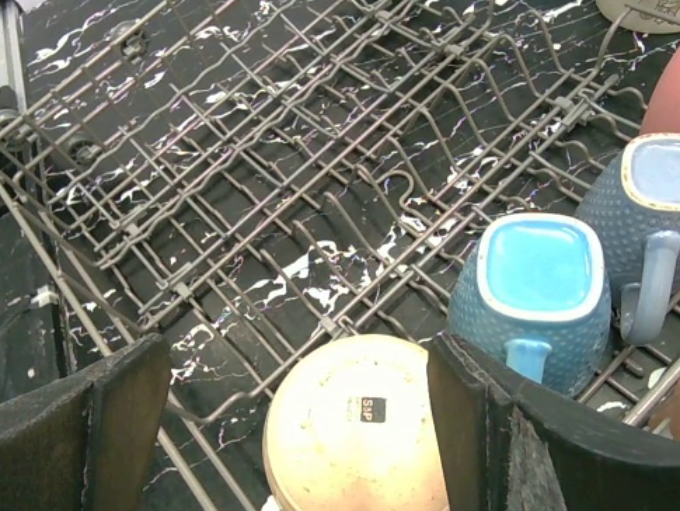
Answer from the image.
* **camera-to-surface at (x=257, y=166) distance:** 0.447 metres.
* **viewer distance to the surface at (x=485, y=56):** 0.453 metres.
* **excess range of the surface at (x=262, y=159) relative to the surface at (x=261, y=403):** 0.112 metres.
* **estimated depth of the surface at (x=523, y=207):** 0.365 metres.
* **depth order the surface at (x=661, y=97) vs the surface at (x=396, y=215) - farther:** The surface at (x=396, y=215).
